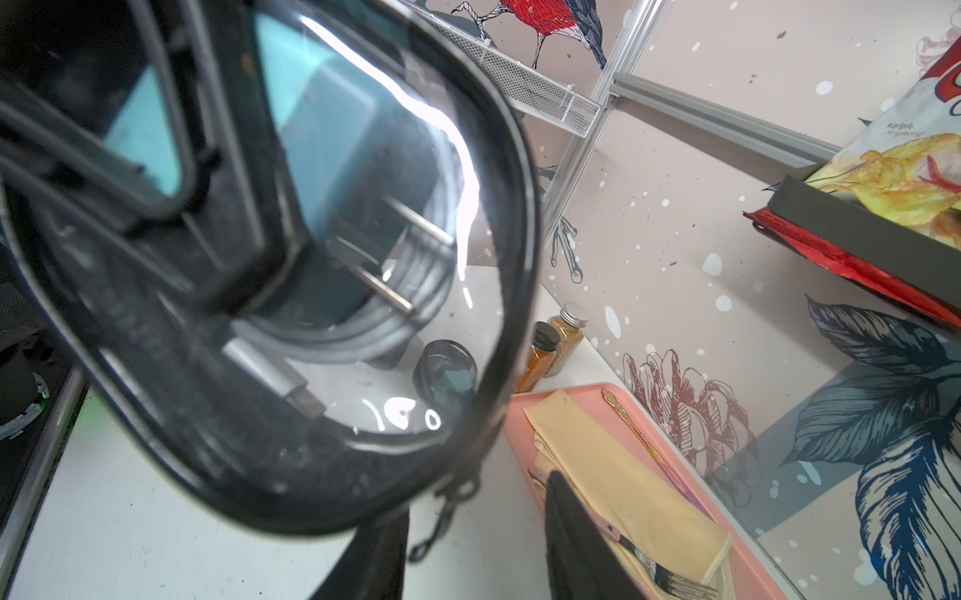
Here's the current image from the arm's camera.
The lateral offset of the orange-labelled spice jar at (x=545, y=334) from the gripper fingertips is nine centimetres right.
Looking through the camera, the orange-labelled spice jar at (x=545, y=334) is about forty-six centimetres away.
